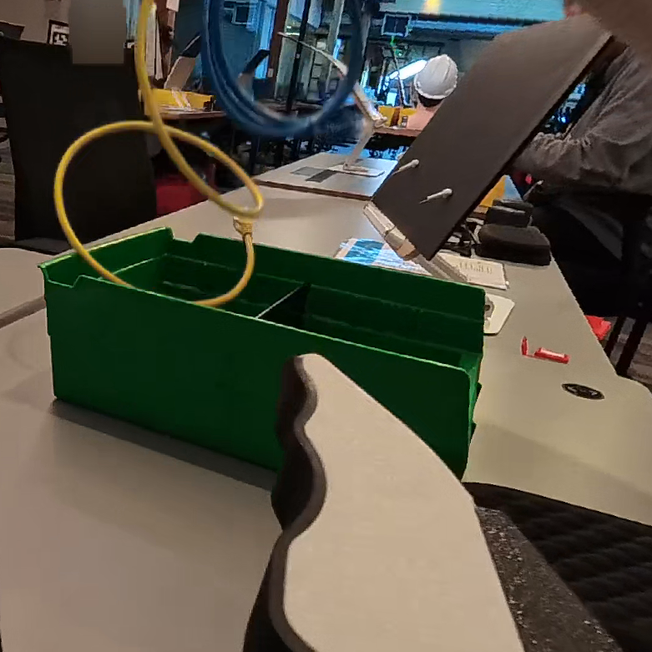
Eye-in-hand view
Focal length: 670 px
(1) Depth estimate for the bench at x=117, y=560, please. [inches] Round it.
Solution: 13 inches or so.
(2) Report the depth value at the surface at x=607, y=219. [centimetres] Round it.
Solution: Maybe 223 centimetres.
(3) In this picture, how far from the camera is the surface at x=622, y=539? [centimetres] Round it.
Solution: I'd say 43 centimetres.
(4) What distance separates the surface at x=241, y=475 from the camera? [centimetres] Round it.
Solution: Close to 43 centimetres.
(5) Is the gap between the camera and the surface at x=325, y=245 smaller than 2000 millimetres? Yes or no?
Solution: yes
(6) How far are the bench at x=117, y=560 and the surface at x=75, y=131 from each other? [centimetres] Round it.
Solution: They're about 141 centimetres apart.
